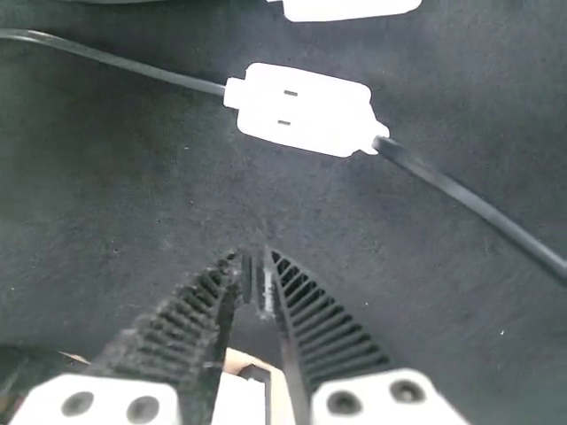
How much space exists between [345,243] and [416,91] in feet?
0.25

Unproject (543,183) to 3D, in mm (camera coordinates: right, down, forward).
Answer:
(123, -11, 187)

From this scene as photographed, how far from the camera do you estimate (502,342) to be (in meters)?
0.22

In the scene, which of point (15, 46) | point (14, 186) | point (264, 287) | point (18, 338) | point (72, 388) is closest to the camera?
point (72, 388)

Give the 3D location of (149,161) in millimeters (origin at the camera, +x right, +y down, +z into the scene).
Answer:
(-60, -21, 187)

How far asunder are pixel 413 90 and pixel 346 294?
0.11m

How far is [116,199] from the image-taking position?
0.19 metres

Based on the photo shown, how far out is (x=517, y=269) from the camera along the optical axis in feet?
0.67

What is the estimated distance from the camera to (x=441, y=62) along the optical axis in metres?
0.17

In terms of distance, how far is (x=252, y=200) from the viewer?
0.19 meters

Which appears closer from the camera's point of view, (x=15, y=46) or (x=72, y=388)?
(x=72, y=388)

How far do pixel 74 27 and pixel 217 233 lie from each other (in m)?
0.11

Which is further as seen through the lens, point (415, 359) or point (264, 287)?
point (415, 359)

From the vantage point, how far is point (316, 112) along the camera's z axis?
158mm

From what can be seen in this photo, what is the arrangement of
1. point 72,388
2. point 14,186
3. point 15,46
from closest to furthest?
1. point 72,388
2. point 15,46
3. point 14,186

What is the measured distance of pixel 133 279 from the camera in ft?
0.69

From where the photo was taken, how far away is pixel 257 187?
0.19 meters

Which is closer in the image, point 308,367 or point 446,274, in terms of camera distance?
point 308,367

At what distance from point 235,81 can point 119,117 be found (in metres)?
0.06

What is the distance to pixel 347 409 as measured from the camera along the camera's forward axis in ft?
0.25

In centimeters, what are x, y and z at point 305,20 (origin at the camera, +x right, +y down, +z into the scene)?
(1.0, -7.0, 15.2)

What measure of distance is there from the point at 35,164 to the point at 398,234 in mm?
175

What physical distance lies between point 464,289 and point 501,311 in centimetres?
2.5
